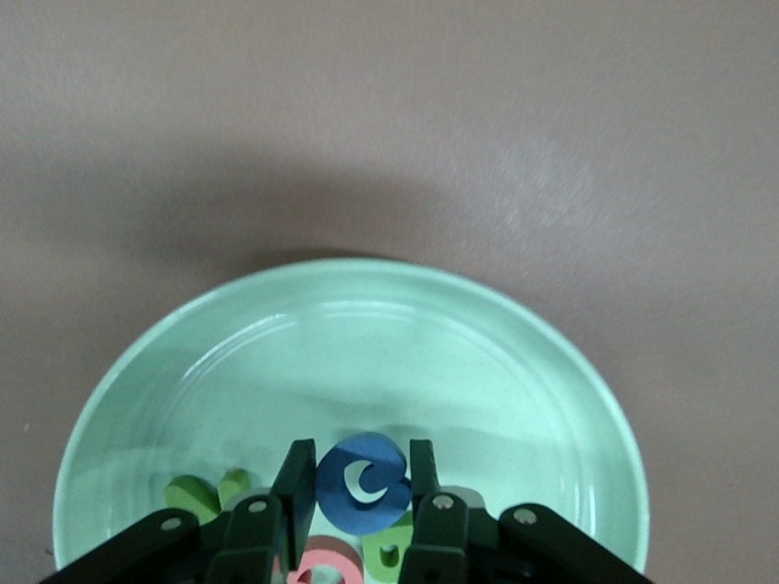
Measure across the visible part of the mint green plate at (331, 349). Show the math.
True span ≈ 16.9 cm
Opposite edges: (83, 412), (622, 414)
Span in pixels = √((622 − 83)² + (414 − 412)²) = 539 px
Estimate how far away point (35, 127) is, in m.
0.155
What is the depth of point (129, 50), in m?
0.151
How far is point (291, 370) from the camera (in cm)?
16.6
